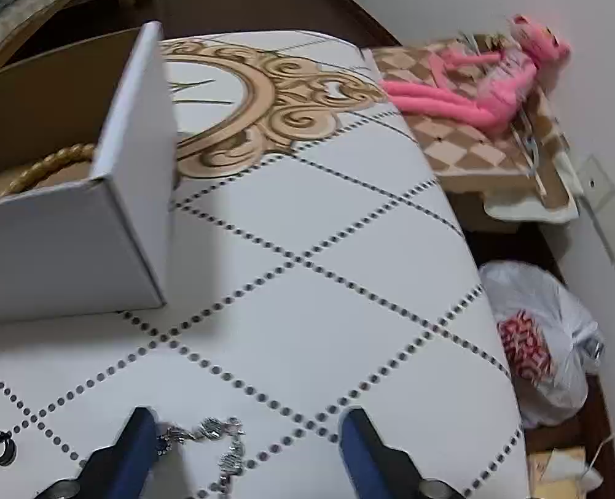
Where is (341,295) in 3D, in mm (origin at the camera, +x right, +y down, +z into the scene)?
(14, 18, 151)

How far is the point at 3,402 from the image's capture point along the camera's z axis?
0.108m

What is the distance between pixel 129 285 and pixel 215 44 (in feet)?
0.824

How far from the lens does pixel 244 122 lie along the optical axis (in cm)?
21.5

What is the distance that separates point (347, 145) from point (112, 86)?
0.131 meters

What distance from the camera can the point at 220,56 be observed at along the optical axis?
0.271 meters

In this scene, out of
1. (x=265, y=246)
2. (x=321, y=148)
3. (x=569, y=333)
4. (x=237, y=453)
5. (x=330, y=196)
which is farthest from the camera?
(x=569, y=333)

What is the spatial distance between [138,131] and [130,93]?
13 mm

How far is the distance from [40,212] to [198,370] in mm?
78

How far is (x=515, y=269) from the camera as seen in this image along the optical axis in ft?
1.982

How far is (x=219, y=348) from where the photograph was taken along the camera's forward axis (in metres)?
0.133

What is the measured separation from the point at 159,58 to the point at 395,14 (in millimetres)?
1353

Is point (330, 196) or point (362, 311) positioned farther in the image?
point (330, 196)

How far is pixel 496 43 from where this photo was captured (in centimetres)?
67.6

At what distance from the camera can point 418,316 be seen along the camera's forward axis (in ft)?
0.489

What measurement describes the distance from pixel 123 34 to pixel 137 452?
18.2 centimetres

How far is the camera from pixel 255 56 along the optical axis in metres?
0.273

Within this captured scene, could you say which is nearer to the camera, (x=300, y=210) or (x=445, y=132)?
(x=300, y=210)

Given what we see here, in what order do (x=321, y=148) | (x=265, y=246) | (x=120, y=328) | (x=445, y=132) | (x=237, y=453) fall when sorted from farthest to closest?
(x=445, y=132), (x=321, y=148), (x=265, y=246), (x=120, y=328), (x=237, y=453)

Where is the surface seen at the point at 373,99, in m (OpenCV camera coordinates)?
(0.047, -0.103, 0.242)

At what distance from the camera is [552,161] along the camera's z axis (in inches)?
23.49

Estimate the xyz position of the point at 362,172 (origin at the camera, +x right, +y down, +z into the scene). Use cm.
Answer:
(2.9, -4.1, 19.5)
